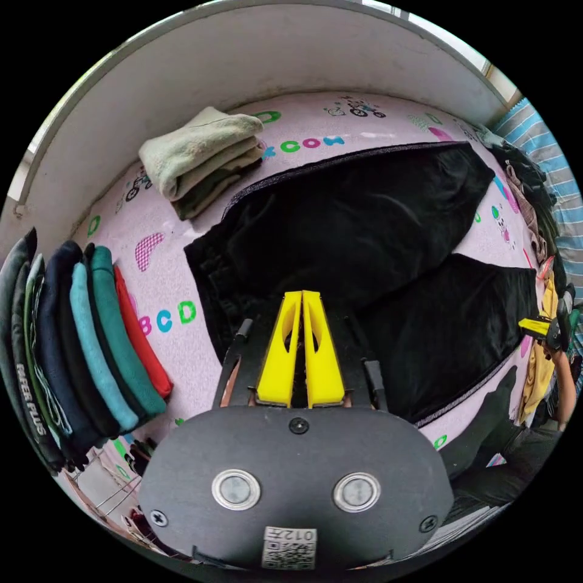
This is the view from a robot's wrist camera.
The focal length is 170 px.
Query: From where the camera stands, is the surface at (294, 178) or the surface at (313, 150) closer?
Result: The surface at (294, 178).
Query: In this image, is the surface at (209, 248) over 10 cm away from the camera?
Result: Yes.
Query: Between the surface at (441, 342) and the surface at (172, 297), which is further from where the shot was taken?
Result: The surface at (172, 297).
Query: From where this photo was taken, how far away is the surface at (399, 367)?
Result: 27.1 cm.
